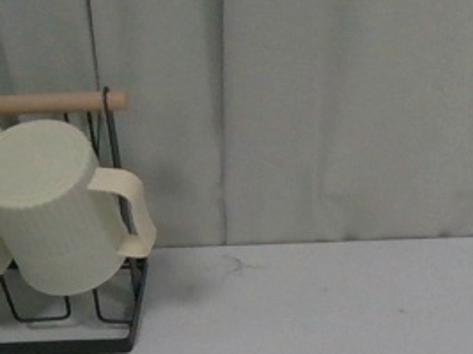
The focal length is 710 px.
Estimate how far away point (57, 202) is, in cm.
42.3
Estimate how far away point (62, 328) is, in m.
0.549
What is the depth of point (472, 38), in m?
0.538
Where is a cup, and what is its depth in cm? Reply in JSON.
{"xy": [48, 195], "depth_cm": 42.2}
